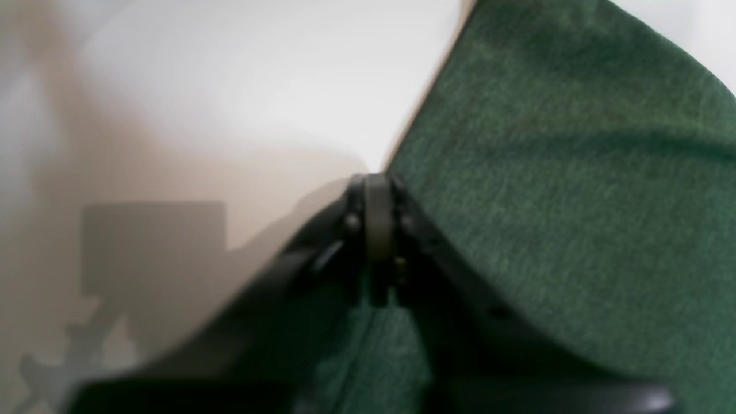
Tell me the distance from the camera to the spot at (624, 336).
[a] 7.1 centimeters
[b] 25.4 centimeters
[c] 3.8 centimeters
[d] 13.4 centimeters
d
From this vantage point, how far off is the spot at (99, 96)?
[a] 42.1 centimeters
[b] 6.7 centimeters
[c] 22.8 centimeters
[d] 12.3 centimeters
d
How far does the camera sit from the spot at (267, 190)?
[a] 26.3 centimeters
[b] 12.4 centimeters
b
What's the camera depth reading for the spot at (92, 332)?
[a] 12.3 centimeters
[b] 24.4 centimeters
a
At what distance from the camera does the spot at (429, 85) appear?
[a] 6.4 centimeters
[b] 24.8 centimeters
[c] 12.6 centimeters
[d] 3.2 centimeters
c
